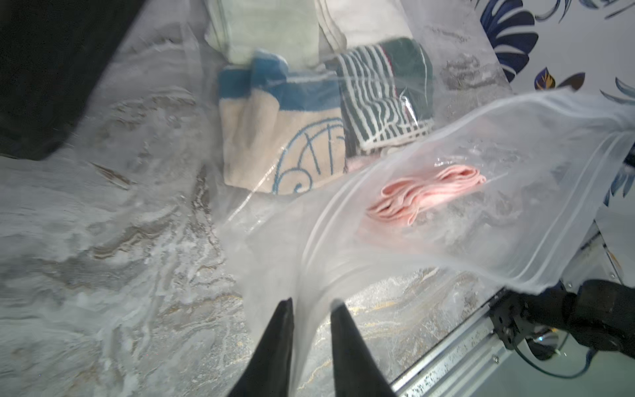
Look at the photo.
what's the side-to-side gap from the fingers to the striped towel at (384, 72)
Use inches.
5.3 in right
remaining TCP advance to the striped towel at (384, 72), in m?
0.400 m
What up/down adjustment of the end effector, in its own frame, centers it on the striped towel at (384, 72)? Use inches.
3.2 in up
